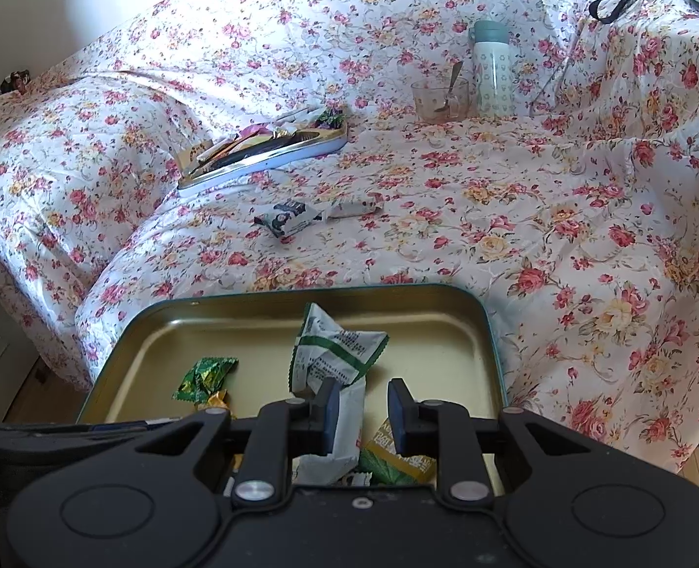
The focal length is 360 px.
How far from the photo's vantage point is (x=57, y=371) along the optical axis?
590mm

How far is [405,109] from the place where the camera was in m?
0.651

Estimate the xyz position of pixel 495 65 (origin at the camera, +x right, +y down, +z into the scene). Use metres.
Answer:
(0.231, -0.357, 0.483)

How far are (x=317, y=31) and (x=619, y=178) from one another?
516 mm

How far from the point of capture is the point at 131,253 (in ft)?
1.486

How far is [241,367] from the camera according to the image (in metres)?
0.278

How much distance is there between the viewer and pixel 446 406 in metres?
0.090

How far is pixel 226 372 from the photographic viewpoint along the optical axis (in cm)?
27.6

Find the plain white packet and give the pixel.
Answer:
(343, 435)

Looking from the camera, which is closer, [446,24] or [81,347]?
[81,347]

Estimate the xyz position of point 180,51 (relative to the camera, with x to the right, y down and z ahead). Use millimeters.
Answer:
(-326, -443, 540)

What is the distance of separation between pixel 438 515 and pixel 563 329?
0.240m

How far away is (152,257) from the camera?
43.8 centimetres

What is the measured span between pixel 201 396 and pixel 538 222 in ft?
1.034

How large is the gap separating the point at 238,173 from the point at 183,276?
0.764ft

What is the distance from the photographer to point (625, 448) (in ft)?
0.701

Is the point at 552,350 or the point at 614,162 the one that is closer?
the point at 552,350
